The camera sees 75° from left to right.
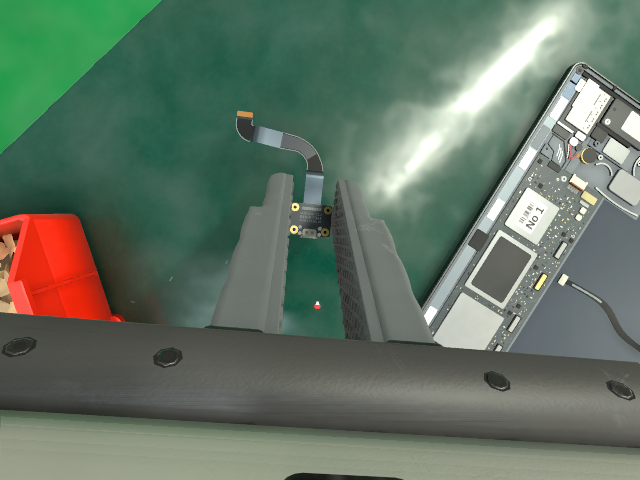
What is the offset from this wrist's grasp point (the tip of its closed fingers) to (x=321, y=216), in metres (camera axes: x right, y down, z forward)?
(0.004, 0.008, 0.003)

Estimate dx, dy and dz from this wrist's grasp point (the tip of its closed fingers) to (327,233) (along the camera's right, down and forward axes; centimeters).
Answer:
(0.7, 1.7, 0.3)

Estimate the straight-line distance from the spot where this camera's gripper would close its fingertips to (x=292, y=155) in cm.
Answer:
5.9

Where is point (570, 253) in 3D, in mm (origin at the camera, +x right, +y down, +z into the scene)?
(163, 9, 270)

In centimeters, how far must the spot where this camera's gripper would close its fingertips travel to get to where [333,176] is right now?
5.5

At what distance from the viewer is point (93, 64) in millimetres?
243

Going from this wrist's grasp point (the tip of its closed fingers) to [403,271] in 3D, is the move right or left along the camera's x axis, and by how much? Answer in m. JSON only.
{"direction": "right", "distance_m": 0.030}

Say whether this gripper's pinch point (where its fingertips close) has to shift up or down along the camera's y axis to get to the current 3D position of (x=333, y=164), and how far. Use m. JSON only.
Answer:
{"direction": "up", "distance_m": 0.027}

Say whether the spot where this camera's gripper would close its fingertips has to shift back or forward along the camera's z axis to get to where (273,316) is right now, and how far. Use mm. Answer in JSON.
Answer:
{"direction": "back", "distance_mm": 106}

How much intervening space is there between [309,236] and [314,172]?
3.2 centimetres

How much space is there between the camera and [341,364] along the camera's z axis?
74 mm

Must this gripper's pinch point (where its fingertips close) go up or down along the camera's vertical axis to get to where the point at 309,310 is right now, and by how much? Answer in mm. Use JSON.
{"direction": "down", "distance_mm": 65}

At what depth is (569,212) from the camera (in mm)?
265

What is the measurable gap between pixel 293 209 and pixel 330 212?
0.02m

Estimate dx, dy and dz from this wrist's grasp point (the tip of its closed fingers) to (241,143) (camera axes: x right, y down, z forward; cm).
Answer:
(-4.4, -3.9, 4.5)

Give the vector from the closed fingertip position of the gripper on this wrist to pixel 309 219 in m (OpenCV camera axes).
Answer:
(-0.002, 0.010, 0.002)

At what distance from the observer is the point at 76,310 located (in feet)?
0.71

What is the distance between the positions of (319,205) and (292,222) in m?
0.02

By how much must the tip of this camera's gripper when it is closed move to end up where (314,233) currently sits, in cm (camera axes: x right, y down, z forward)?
(0.1, 1.7, 0.2)

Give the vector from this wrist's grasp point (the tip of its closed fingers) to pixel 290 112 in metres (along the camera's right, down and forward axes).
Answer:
(-0.014, -0.058, 0.045)
